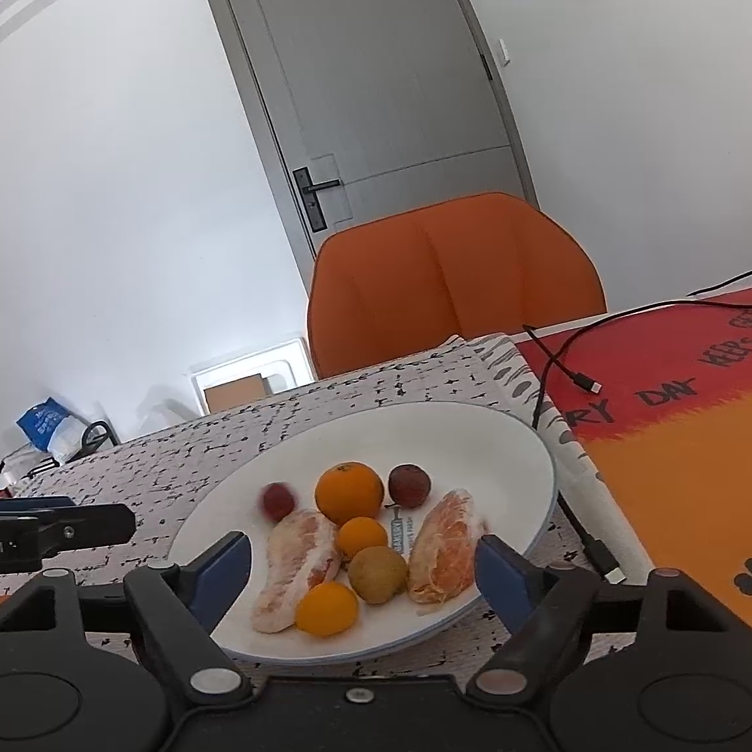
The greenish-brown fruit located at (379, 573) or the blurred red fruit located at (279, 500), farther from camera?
The blurred red fruit.
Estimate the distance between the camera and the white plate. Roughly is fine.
28 cm.
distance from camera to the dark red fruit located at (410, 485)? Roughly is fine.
27 cm.
